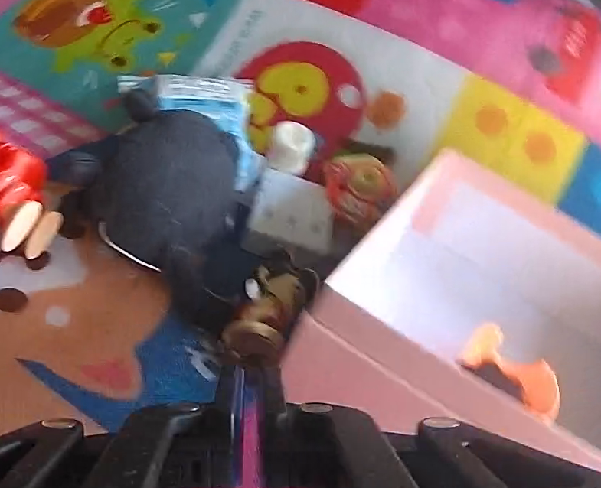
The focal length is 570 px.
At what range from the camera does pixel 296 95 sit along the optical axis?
0.432 metres

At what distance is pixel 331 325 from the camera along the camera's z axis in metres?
0.214

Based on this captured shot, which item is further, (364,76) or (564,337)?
(364,76)

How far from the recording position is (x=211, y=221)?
27.8 centimetres

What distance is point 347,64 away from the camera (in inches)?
16.73

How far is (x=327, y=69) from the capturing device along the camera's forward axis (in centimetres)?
42.9

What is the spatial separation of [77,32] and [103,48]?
3.4cm

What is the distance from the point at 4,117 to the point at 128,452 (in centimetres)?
36.2

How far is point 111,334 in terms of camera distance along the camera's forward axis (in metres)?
0.246

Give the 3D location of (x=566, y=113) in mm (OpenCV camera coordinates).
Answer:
(201, -96, 386)

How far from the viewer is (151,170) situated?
0.832ft

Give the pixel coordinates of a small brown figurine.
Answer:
(271, 307)

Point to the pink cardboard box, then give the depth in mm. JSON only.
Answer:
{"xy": [508, 265], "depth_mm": 373}

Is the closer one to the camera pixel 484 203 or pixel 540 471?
pixel 540 471

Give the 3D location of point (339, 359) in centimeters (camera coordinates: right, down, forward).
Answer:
(1.5, 4.5, 21.8)

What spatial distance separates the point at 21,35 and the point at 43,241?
0.287 meters

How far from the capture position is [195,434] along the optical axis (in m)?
0.094

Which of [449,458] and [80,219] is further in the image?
[80,219]

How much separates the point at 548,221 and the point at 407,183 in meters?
0.107
